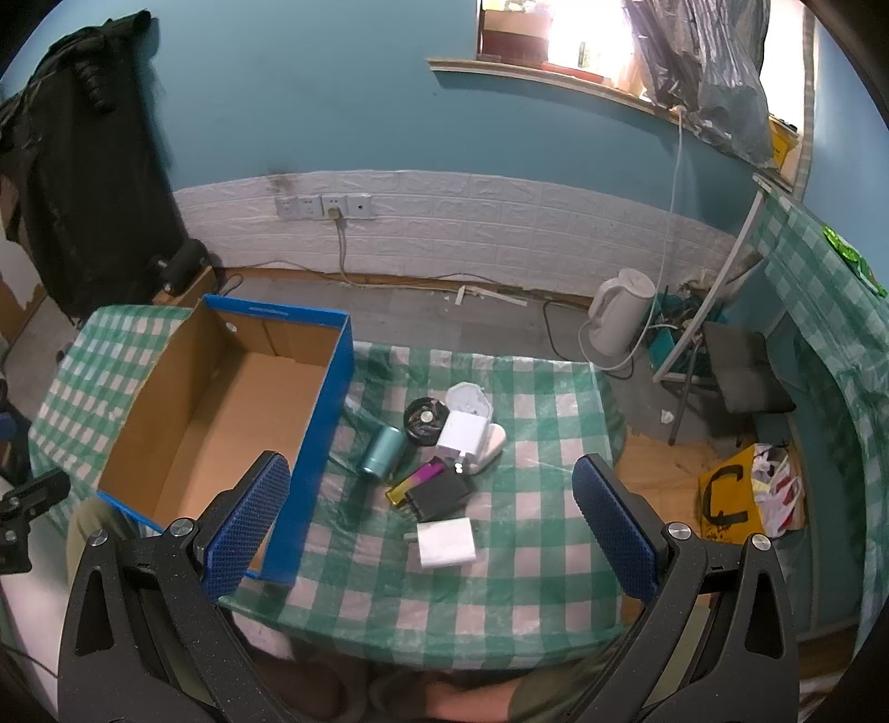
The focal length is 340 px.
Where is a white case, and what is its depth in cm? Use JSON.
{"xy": [470, 399], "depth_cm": 44.8}
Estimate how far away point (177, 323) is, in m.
0.55
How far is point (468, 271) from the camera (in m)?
1.10
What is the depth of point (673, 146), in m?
0.61
